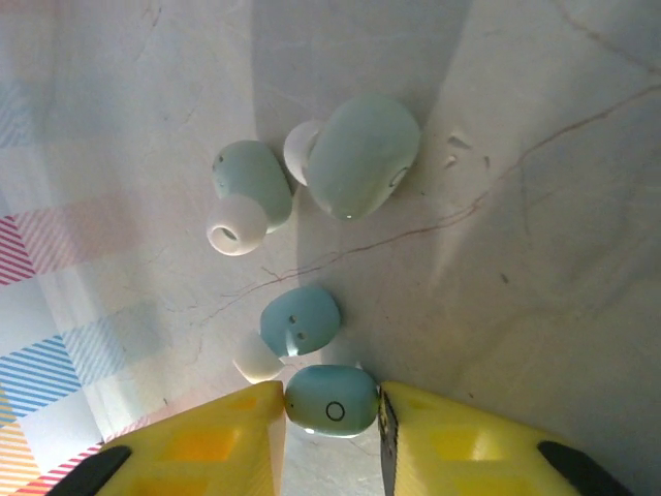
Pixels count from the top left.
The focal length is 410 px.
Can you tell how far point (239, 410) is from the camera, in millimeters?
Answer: 76 millimeters
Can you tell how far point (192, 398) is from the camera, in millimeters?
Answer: 199 millimeters
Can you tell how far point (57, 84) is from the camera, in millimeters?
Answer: 198 millimeters
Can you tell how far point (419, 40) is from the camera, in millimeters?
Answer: 61 millimeters
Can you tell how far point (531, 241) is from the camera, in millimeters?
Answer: 59 millimeters
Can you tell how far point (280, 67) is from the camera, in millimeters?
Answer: 84 millimeters
